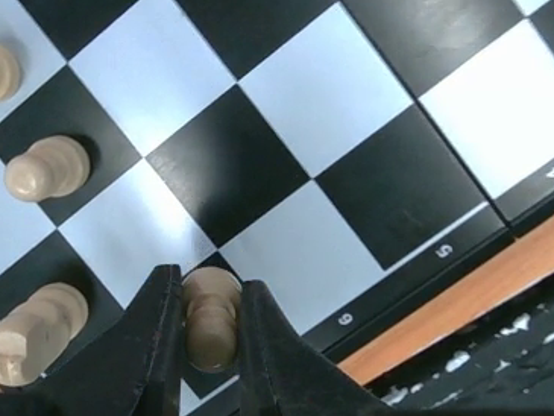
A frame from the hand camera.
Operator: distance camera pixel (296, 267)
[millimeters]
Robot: Looks like 177 mm.
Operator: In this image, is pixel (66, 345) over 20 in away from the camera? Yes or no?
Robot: no
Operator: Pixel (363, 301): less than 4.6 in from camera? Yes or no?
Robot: no
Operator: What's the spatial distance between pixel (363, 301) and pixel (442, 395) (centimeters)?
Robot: approx 5 cm
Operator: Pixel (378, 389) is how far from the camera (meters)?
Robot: Approximately 0.20 m.
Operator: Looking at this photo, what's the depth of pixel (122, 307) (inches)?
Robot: Approximately 7 in.
